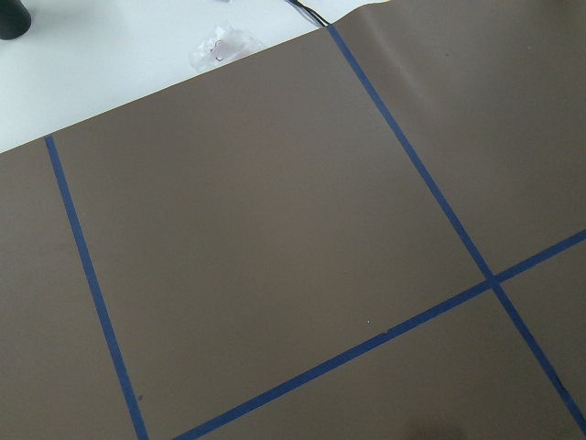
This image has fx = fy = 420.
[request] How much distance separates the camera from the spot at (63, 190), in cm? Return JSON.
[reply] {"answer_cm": 51.8}
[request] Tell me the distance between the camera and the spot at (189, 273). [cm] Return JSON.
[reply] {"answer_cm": 48.2}
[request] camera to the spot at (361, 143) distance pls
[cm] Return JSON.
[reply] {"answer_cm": 53.2}
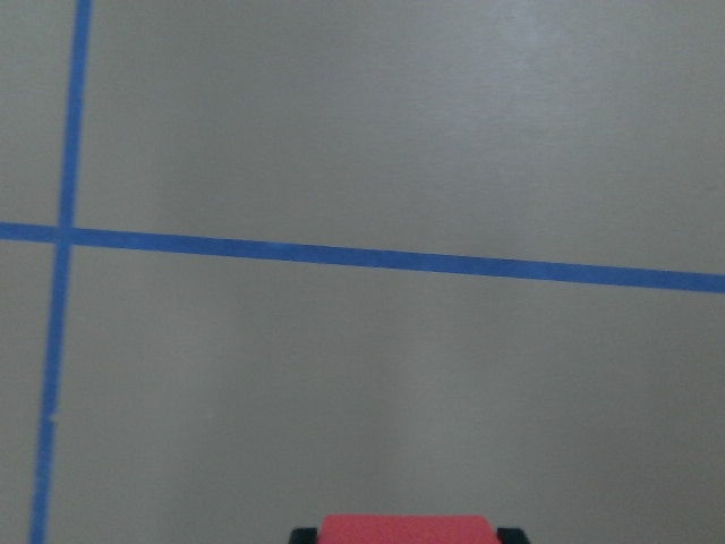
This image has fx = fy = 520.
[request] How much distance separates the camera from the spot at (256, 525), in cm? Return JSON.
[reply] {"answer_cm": 28.6}
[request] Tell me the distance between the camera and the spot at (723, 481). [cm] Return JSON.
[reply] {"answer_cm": 27.3}
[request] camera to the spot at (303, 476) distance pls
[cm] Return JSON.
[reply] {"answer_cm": 28.7}
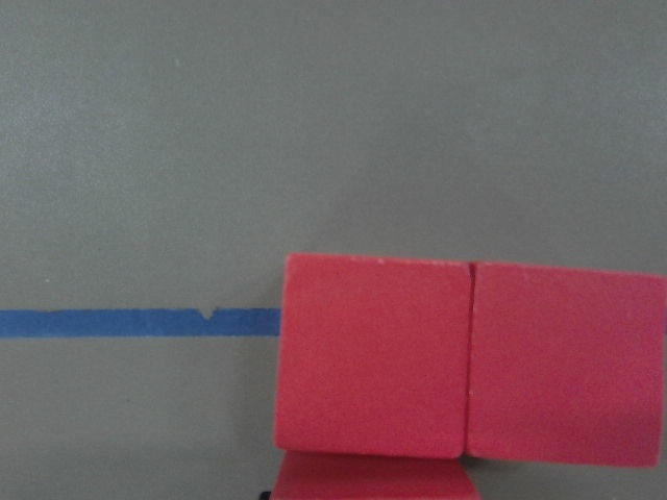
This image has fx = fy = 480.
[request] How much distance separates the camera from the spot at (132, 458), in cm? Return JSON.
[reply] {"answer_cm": 17.4}
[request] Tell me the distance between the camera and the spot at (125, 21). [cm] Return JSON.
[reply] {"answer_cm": 17.9}
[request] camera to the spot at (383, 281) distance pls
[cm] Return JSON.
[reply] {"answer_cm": 12.9}
